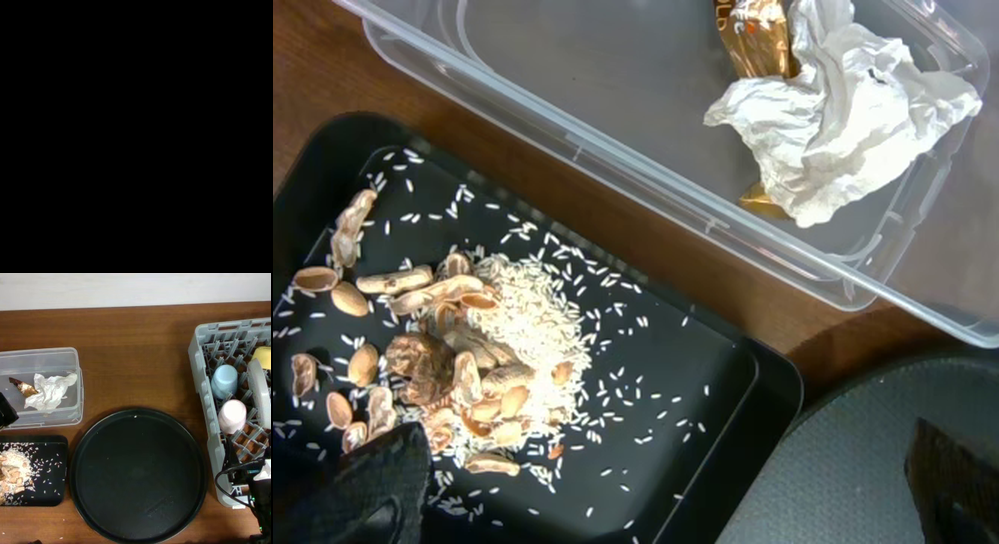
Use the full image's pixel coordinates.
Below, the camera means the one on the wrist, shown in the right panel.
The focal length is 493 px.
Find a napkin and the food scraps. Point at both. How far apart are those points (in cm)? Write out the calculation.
Napkin: pixel (847, 112), depth: about 24.4 cm
Food scraps: pixel (468, 371), depth: about 25.4 cm
Offset across the image: about 23.3 cm
Depth offset = 25.4 - 24.4 = 1.0 cm
Total distance = sqrt(offset across the image^2 + depth offset^2) = sqrt(23.3^2 + 1.0^2) = 23.3 cm
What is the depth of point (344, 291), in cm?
24.8
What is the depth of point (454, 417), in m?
0.265
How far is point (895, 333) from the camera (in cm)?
33.3
